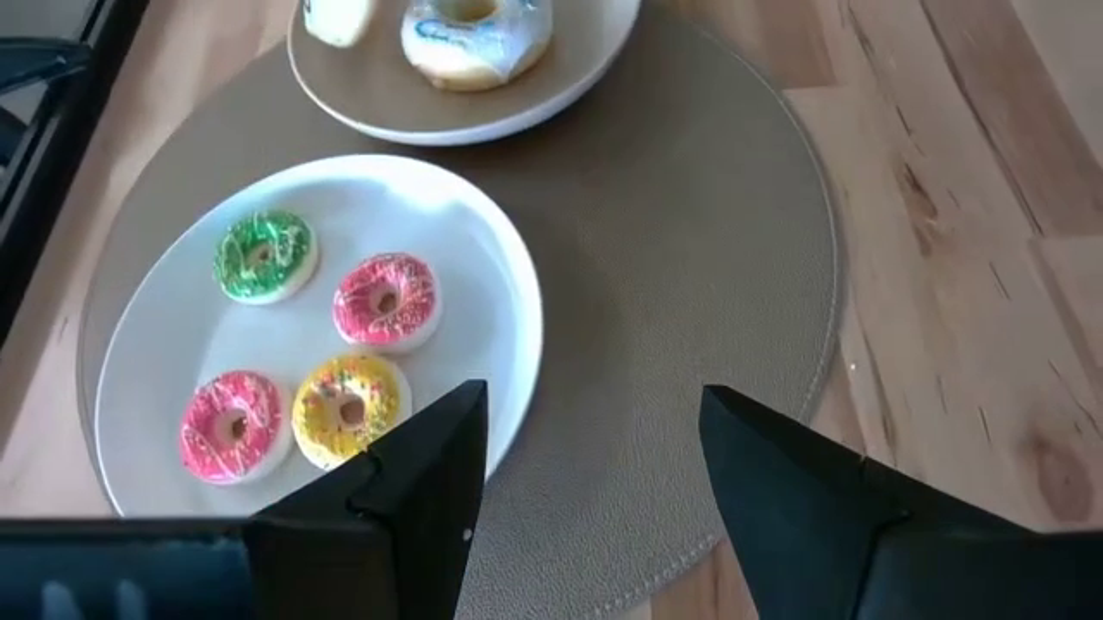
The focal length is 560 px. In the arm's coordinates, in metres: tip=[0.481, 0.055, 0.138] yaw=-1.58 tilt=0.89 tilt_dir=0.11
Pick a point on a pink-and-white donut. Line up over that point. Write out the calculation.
Pink-and-white donut: at (235, 427)
Spot straight below the gripper: (631, 529)
Error right in the picture ≈ -0.165 m
Error up in the picture ≈ 0.040 m
Picture right, in the arm's axes = (cos(yaw), sin(yaw)) = (cos(-1.58), sin(-1.58)) = (-0.009, -1.000)
Picture up, in the arm's axes = (-sin(yaw), cos(yaw)) = (1.000, -0.009)
Move = error right × picture right + error up × picture up = -0.165 × (-0.009, -1.000) + 0.040 × (1.000, -0.009) = (0.041, 0.165) m
Target = tip + move = (0.481, 0.055) + (0.041, 0.165) = (0.522, 0.220) m
Length of the move = √(0.041² + 0.165²) = 0.170 m
Lined up to begin with (within 0.02 m)? 0.170 ≥ 0.02, so no
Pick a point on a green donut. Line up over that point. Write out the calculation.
Green donut: at (266, 257)
Spot straight below the gripper: (631, 529)
Error right in the picture ≈ -0.166 m
Error up in the picture ≈ 0.122 m
Picture right, in the arm's axes = (cos(yaw), sin(yaw)) = (cos(-1.58), sin(-1.58)) = (-0.009, -1.000)
Picture up, in the arm's axes = (-sin(yaw), cos(yaw)) = (1.000, -0.009)
Move = error right × picture right + error up × picture up = -0.166 × (-0.009, -1.000) + 0.122 × (1.000, -0.009) = (0.123, 0.165) m
Target = tip + move = (0.481, 0.055) + (0.123, 0.165) = (0.604, 0.220) m
Length of the move = √(0.123² + 0.165²) = 0.206 m
Lined up to begin with (within 0.02 m)? 0.206 ≥ 0.02, so no
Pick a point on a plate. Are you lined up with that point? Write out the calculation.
Plate: at (385, 204)
Spot straight below the gripper: (631, 529)
Error right in the picture ≈ -0.114 m
Error up in the picture ≈ 0.156 m
Picture right, in the arm's axes = (cos(yaw), sin(yaw)) = (cos(-1.58), sin(-1.58)) = (-0.009, -1.000)
Picture up, in the arm's axes = (-sin(yaw), cos(yaw)) = (1.000, -0.009)
Move = error right × picture right + error up × picture up = -0.114 × (-0.009, -1.000) + 0.156 × (1.000, -0.009) = (0.157, 0.113) m
Target = tip + move = (0.481, 0.055) + (0.157, 0.113) = (0.638, 0.168) m
Length of the move = √(0.157² + 0.113²) = 0.193 m
Lined up (within 0.02 m)? 0.193 ≥ 0.02, so no
